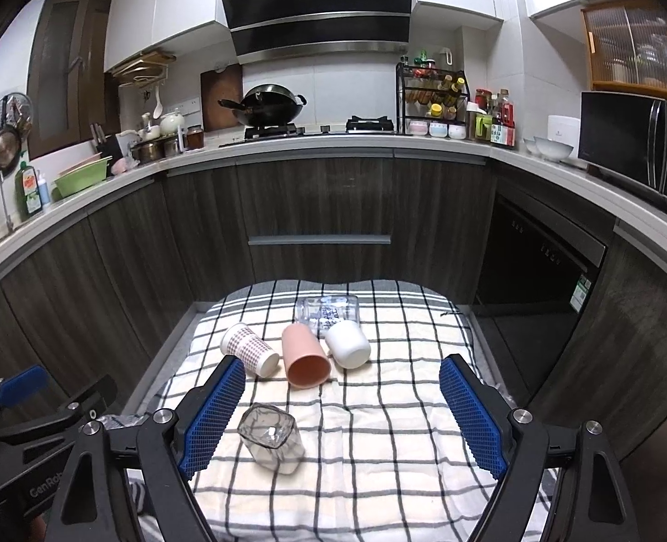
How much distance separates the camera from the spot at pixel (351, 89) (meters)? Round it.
Maybe 1.28 meters.
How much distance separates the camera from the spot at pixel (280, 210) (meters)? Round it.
Maybe 1.07 meters.
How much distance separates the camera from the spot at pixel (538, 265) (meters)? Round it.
Maybe 0.64 meters.
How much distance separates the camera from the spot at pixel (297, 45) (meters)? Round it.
Maybe 1.07 meters.
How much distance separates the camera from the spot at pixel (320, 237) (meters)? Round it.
Maybe 1.11 meters.
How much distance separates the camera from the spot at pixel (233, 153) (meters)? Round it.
Maybe 0.95 meters.
